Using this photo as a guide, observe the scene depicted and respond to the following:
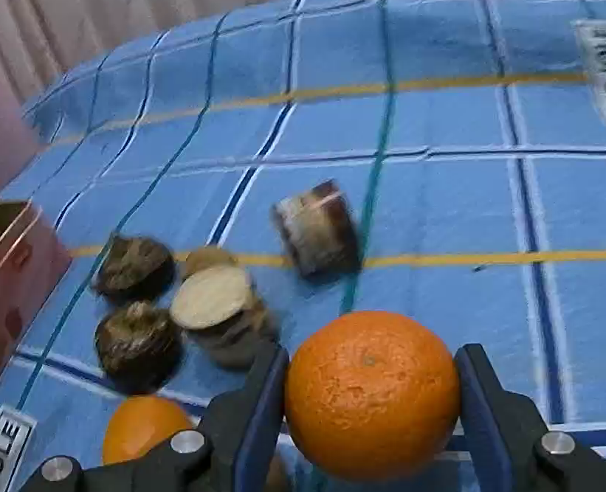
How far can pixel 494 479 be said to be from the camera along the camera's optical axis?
0.235 ft

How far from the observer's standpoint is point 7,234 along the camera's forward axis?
220 millimetres

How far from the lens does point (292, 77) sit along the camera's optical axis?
0.328 metres

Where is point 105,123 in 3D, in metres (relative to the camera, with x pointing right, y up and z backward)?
(-0.200, 0.119, -0.412)

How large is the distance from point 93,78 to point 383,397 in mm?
470

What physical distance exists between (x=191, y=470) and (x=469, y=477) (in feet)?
0.279

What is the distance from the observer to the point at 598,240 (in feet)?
0.522

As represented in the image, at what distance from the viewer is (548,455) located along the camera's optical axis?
0.067 meters

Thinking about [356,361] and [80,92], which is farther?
[80,92]

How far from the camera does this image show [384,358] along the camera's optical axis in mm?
101

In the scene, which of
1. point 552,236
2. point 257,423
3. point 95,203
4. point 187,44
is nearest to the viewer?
point 257,423

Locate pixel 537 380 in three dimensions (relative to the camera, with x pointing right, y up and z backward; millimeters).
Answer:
(74, -44, -127)

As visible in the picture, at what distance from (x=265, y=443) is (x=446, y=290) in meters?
0.103

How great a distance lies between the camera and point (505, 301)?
154 mm

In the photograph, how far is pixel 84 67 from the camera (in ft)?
1.481

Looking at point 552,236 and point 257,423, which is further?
point 552,236

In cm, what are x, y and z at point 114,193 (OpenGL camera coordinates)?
(-13.8, 3.7, -31.0)

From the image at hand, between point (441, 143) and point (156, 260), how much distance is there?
164 mm

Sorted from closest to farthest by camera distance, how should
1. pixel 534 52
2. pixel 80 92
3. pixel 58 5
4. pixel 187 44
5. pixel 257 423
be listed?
pixel 257 423, pixel 534 52, pixel 187 44, pixel 80 92, pixel 58 5

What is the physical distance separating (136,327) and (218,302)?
42 mm

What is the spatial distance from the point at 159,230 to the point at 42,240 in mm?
77

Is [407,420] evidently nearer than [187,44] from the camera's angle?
Yes

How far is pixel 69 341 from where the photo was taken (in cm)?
20.7
